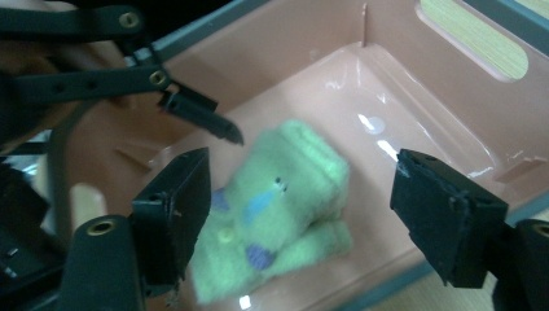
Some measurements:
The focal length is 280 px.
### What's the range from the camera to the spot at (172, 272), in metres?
Around 0.069 m.

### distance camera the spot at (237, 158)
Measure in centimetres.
23.9 cm from the camera.

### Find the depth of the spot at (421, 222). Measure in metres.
Looks like 0.084 m.

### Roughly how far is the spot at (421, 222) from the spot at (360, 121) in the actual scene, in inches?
Somewhere around 5.9 in.

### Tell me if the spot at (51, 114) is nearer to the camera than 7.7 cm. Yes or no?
No

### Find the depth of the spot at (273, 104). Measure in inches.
Roughly 9.9 in from the viewpoint.

